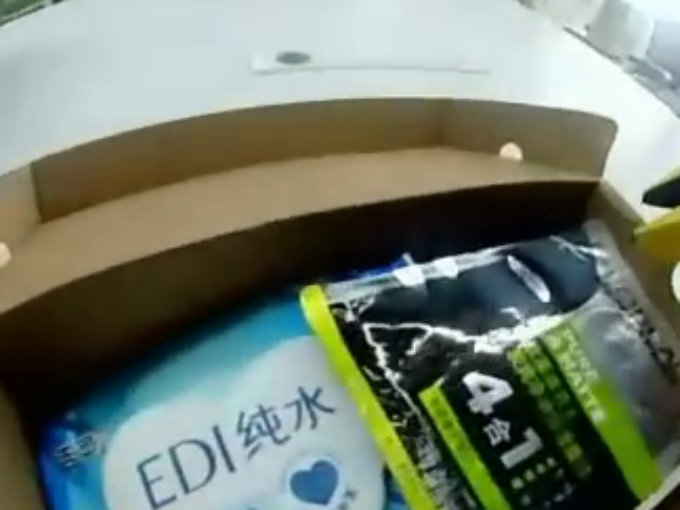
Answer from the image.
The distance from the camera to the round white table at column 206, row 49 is 0.47 meters.
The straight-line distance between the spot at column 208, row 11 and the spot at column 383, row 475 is 0.67 meters.
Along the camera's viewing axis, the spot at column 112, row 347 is 0.15 meters out.
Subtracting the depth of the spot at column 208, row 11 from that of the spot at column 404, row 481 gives -0.46 meters.
